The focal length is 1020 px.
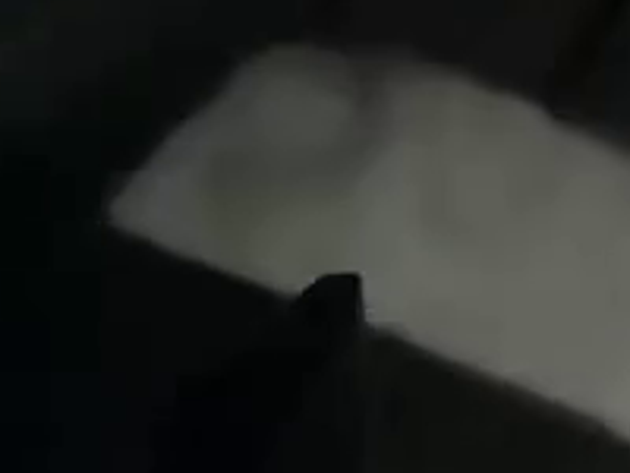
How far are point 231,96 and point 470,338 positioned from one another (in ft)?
0.16

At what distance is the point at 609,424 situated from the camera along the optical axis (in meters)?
0.15

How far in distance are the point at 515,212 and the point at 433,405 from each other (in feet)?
0.10

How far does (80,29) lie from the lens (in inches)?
5.52

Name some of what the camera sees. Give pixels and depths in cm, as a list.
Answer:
- white label [486, 247]: 14.6 cm

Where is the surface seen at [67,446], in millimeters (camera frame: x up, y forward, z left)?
(-30, 157, 35)

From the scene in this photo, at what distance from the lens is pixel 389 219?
0.478 feet

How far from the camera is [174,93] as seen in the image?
0.14 m

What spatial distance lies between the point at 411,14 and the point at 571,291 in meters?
0.05

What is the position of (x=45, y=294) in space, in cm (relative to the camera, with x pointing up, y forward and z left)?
(-0.8, 15.1, 3.7)

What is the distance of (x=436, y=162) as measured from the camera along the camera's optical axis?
0.469 feet

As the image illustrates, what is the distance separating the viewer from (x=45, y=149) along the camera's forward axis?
14.5cm

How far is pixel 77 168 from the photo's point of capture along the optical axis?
14.6 cm

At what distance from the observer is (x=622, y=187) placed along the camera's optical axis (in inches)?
5.63
